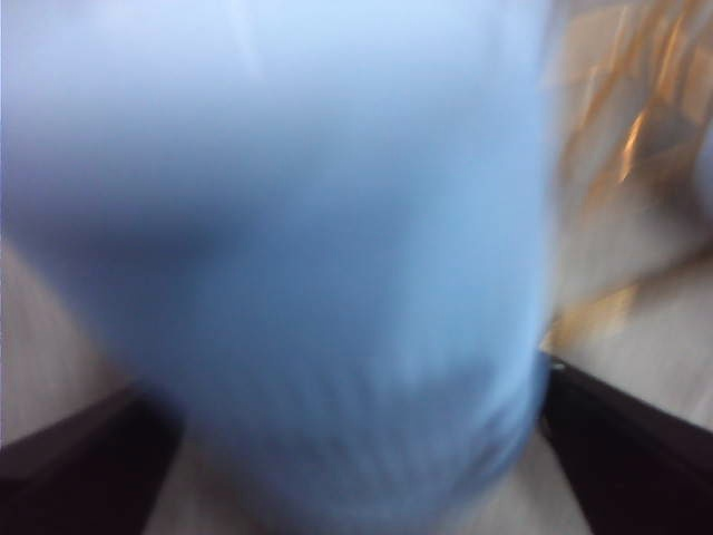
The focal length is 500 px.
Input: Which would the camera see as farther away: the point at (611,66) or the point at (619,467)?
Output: point at (611,66)
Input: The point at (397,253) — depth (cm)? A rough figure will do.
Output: 16
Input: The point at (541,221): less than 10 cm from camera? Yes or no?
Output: No
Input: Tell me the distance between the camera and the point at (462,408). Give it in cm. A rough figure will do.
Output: 12
